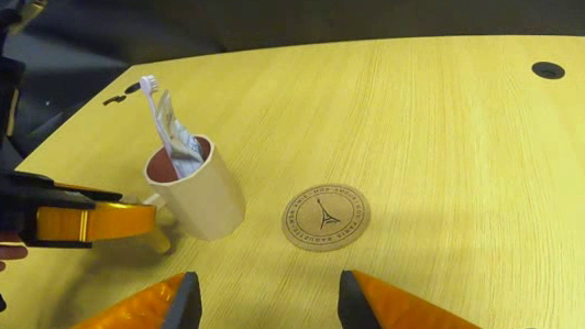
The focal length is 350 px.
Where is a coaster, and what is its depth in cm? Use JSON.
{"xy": [326, 212], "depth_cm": 32.8}
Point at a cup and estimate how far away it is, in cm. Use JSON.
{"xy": [202, 196], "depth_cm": 31.8}
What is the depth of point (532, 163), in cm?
27.6
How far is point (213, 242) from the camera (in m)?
0.34
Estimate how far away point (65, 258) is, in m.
0.37
